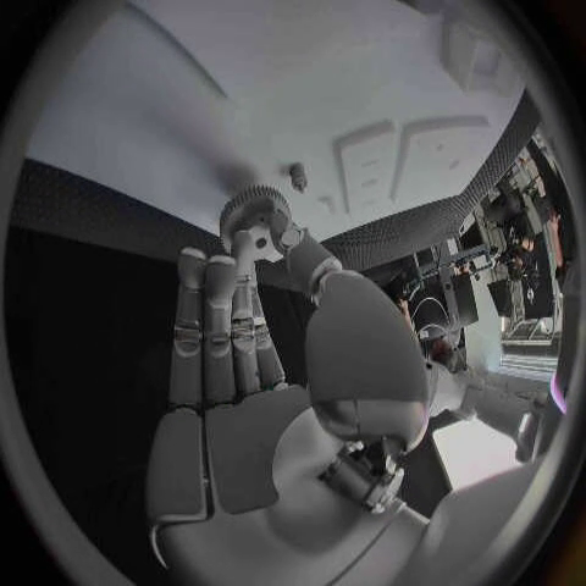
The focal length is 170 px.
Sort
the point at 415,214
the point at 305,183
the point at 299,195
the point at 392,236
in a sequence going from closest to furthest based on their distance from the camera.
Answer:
the point at 305,183
the point at 299,195
the point at 415,214
the point at 392,236

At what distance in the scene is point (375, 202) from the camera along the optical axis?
190mm

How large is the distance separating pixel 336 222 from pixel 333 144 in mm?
131

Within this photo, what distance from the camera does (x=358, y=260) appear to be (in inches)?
18.74

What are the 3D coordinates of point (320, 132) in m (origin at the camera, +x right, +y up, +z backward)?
(0.024, 0.095, -0.099)

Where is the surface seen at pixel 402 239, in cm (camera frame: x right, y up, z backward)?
(29.8, 11.0, -36.2)

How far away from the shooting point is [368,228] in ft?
0.914

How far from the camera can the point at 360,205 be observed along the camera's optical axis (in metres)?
0.191

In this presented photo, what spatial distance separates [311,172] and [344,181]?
0.036 metres

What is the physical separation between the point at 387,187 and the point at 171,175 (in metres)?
0.223

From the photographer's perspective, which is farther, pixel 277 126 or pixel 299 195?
pixel 299 195

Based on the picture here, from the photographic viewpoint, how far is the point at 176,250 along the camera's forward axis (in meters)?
0.206

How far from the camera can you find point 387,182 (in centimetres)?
15.3

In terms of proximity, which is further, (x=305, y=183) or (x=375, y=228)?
(x=375, y=228)

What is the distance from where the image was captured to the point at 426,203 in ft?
0.662

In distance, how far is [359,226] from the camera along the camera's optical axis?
0.859 feet

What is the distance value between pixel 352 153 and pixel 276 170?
0.215 ft

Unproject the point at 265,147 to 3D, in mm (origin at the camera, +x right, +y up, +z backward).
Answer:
(-17, 87, -105)

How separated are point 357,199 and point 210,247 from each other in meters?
0.207

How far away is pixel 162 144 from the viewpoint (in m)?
0.074

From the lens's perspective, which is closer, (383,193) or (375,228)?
(383,193)

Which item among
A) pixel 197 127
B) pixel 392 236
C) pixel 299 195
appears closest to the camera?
pixel 197 127
